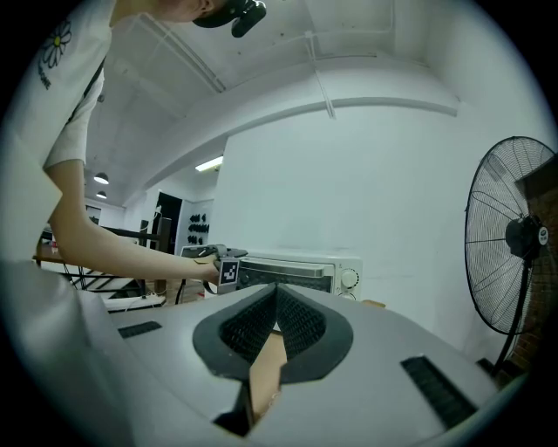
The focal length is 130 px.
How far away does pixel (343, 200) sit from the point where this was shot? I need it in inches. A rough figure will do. 27 inches.
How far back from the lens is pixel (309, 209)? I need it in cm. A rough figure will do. 75 centimetres.
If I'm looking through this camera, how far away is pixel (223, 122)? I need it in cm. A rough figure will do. 125 centimetres.
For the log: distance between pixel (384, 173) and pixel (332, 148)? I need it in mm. 351 millimetres.
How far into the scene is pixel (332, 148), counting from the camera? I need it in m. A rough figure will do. 0.76 metres.
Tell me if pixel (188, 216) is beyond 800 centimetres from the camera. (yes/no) No.
